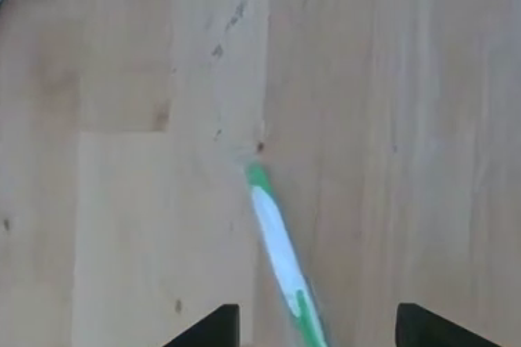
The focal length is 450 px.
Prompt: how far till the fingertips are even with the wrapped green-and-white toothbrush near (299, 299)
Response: About 3.2 inches along the axis.

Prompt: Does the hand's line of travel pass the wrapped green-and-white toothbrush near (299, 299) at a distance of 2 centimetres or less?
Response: No.

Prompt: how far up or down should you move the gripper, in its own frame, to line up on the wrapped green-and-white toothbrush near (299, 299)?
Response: The gripper should go 1.4 inches down.

